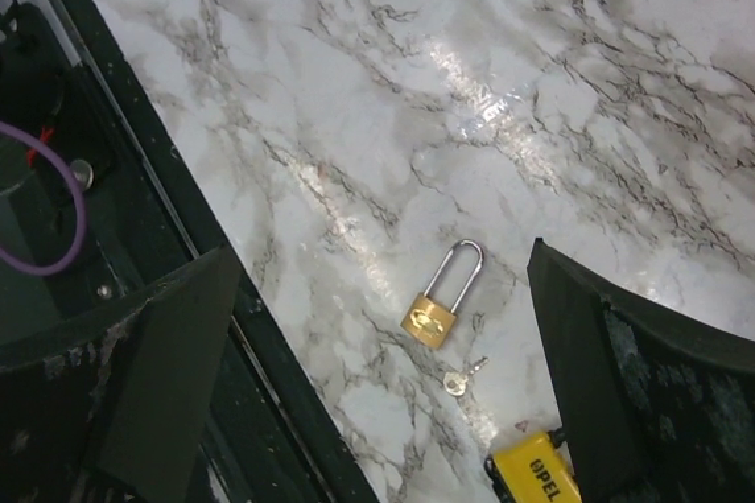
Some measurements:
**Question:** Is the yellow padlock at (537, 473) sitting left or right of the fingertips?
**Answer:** Right.

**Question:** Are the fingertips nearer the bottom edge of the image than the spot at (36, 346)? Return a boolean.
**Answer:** False.

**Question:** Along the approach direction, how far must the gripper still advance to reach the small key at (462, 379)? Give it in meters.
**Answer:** 0.042 meters.

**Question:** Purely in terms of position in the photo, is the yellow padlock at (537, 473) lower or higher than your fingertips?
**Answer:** Lower.

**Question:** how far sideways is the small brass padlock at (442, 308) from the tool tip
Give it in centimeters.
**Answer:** Right: 3.3 centimeters.

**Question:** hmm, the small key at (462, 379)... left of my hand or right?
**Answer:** Right.

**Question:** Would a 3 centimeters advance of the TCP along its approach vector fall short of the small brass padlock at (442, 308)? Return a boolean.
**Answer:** True

